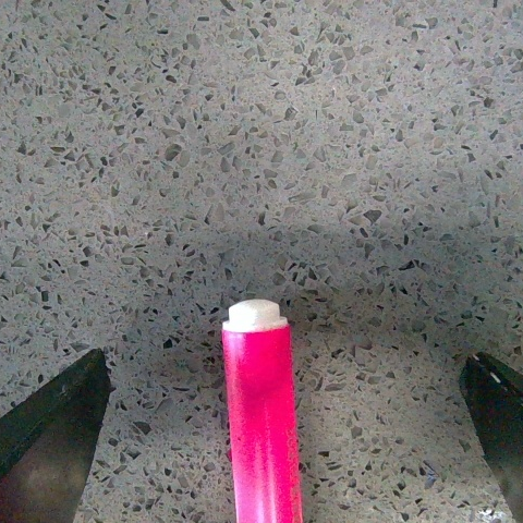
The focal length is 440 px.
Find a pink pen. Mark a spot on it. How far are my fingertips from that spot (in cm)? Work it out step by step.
Where the fingertips would meet: pixel (276, 364), depth ≈ 10.0 cm
Pink pen: pixel (255, 332), depth ≈ 9.4 cm
Forward = object depth - fingertip depth = 9.4 - 10.0 = -0.6 cm
Right of the fingertips ≈ -0.5 cm
Down from the fingertips ≈ -0.8 cm
Straight-line distance = sqrt(forward^2 + right^2 + down^2) = sqrt((-0.6)^2 + (-0.5)^2 + (-0.8)^2) = 1.1 cm
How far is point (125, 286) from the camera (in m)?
0.109
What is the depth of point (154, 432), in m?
0.109
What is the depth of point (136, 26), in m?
0.111
